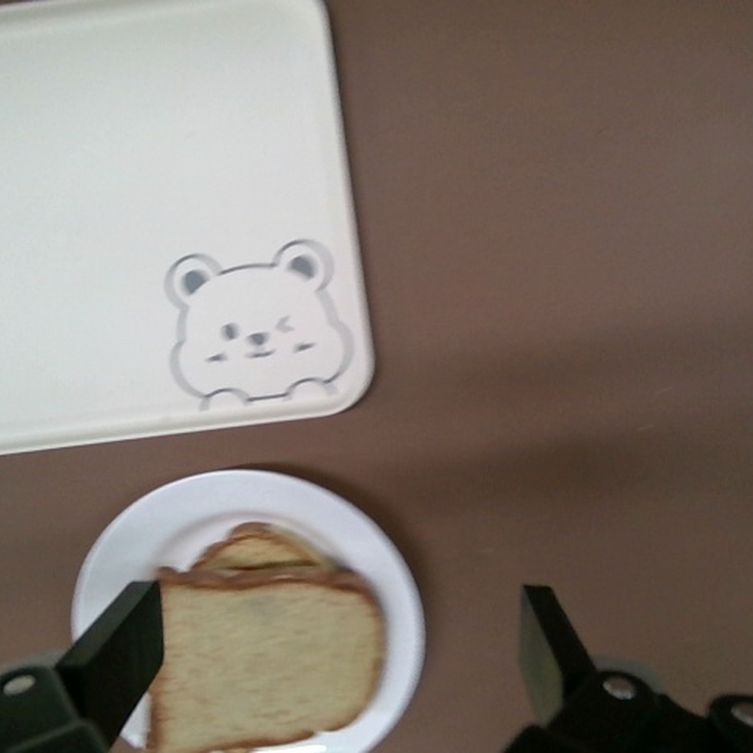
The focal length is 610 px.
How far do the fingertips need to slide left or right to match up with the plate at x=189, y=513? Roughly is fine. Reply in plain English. The lateral offset of the plate at x=189, y=513 from the gripper fingertips is 114 mm left.
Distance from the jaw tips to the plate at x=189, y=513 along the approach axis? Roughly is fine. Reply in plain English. The approach-axis offset between the TCP and the plate at x=189, y=513 is 220 mm.
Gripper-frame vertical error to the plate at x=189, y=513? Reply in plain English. In the end effector's frame, the vertical correction needed to align with the plate at x=189, y=513 is 52 mm down.
